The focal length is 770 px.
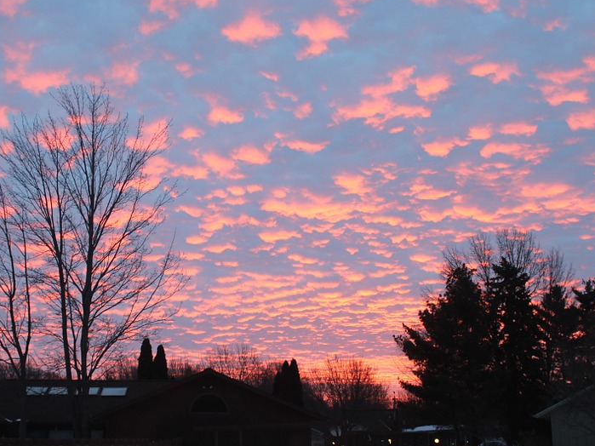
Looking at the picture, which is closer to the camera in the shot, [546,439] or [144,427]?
[144,427]

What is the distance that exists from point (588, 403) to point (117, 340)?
17247 millimetres

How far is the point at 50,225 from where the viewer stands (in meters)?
29.7

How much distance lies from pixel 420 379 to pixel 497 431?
18.2ft

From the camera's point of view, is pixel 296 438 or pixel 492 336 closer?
pixel 296 438

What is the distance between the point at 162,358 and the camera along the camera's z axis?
52371mm

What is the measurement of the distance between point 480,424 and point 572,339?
15.3 meters

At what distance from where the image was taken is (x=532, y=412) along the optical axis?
46.8 meters

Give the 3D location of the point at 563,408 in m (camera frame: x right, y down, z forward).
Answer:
(12.94, 9.11, 38.61)

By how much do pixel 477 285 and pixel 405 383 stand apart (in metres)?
7.72

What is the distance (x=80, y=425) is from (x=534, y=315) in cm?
2914

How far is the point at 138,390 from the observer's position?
38706mm

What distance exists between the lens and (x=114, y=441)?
24.7m

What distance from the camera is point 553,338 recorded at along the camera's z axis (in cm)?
4288

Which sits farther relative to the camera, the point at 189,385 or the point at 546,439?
the point at 546,439

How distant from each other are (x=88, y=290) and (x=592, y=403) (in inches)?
714

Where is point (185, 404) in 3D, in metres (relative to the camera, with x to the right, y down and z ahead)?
(-4.35, 7.03, 29.64)

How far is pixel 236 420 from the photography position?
29.6 meters

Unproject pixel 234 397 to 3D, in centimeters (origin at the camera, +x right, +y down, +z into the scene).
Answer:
(-246, 675, 2984)

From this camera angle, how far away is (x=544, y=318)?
4821cm

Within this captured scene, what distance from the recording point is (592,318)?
124 ft
